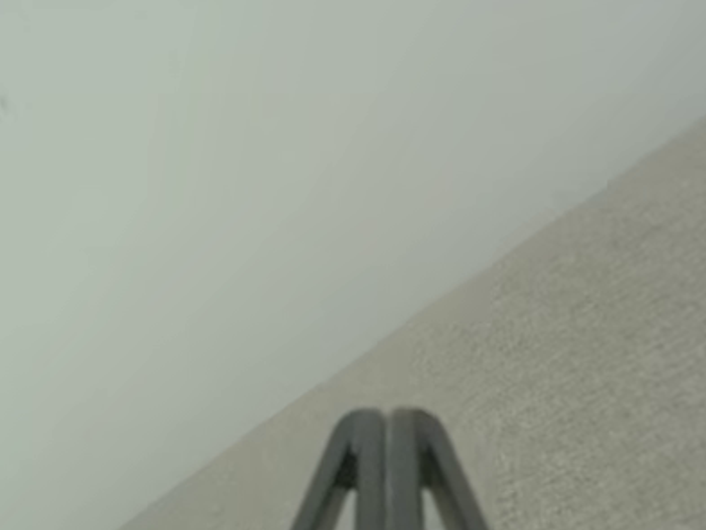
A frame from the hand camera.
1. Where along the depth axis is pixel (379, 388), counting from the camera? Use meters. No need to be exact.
0.43 m, roughly.
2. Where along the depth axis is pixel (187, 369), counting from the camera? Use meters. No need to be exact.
0.73 m, roughly.
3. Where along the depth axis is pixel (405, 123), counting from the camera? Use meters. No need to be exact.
0.63 m, roughly.
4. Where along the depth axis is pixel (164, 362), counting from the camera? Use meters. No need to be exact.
0.72 m, roughly.
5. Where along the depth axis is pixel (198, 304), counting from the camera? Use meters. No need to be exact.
0.70 m, roughly.
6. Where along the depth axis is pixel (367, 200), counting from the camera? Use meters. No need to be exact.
0.65 m, roughly.
